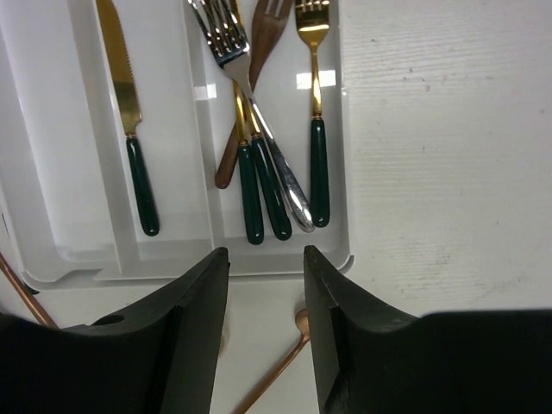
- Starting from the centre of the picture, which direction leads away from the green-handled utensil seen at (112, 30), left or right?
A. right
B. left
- A
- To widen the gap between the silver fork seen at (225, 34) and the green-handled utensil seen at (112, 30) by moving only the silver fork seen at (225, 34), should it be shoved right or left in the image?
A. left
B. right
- B
